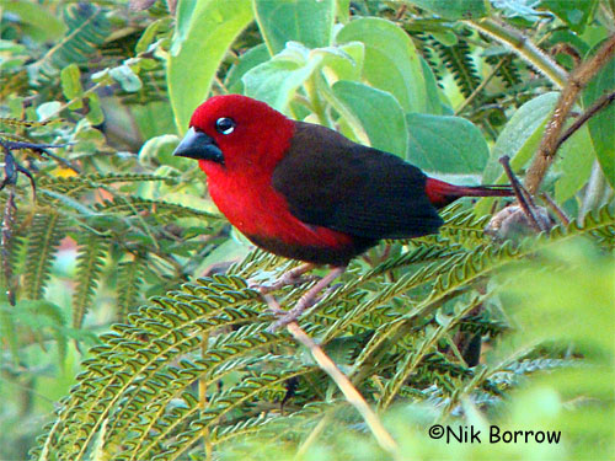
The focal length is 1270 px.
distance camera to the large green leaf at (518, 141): 515 millimetres
